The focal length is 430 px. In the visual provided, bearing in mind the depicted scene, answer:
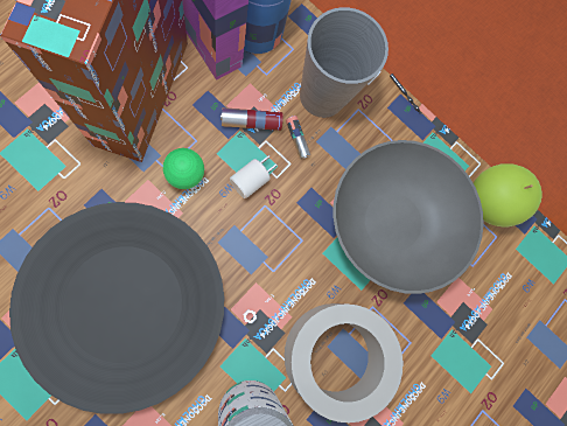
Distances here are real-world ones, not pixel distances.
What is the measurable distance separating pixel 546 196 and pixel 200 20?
59.07 inches

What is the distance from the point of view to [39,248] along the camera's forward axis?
0.427m

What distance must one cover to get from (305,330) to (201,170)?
0.199 m

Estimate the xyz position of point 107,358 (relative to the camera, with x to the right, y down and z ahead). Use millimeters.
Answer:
(-183, 152, 431)

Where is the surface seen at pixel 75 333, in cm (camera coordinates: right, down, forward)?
(-21.8, 12.5, 43.1)

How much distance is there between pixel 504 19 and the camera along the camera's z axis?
5.464ft

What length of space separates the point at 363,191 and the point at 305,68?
15.4 cm

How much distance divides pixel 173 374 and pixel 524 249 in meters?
0.434

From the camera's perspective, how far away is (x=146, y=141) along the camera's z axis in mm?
472

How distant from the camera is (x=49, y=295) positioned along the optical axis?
43.0 centimetres

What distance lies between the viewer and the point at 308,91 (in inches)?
18.77

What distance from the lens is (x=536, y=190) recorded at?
18.65 inches

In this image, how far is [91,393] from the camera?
0.411 metres

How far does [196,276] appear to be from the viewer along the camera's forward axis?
1.487 ft

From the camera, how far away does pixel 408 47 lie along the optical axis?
1.583m

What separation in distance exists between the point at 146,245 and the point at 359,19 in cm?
32.3

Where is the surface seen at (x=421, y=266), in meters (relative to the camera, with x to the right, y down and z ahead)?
(0.156, 0.061, 0.490)
